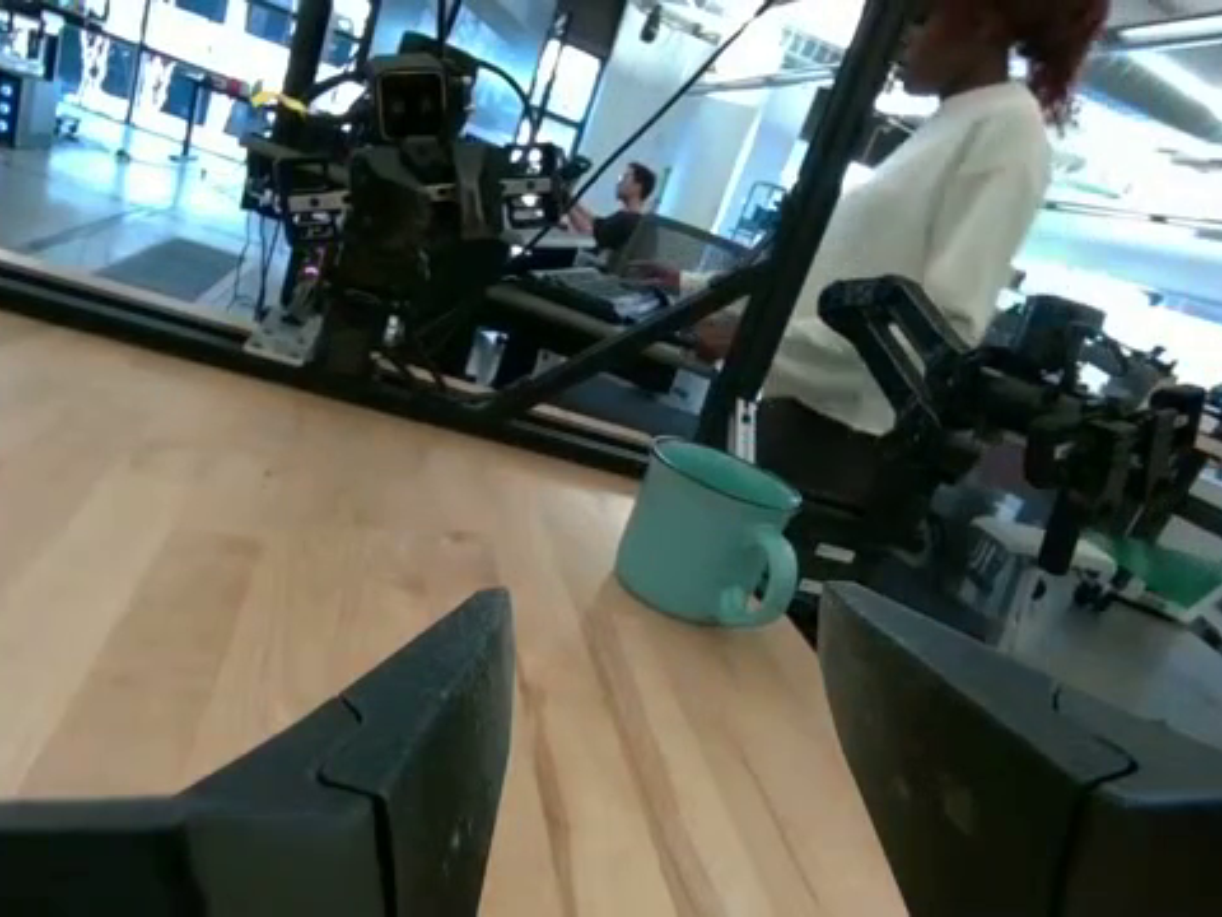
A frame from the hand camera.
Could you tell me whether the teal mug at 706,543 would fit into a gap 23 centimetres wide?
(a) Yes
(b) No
a

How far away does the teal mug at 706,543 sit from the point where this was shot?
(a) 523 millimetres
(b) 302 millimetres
a

